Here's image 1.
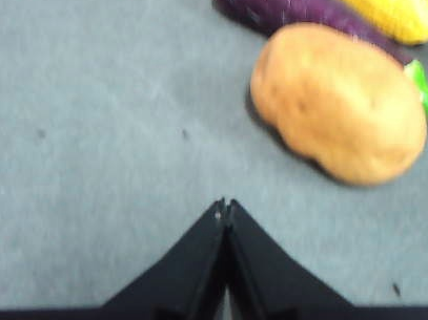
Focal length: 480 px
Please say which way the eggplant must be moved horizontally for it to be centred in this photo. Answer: Left.
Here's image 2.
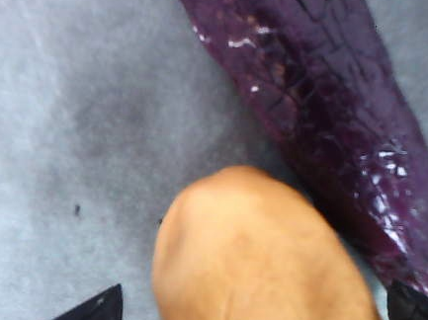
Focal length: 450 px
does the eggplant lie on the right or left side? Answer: Right.
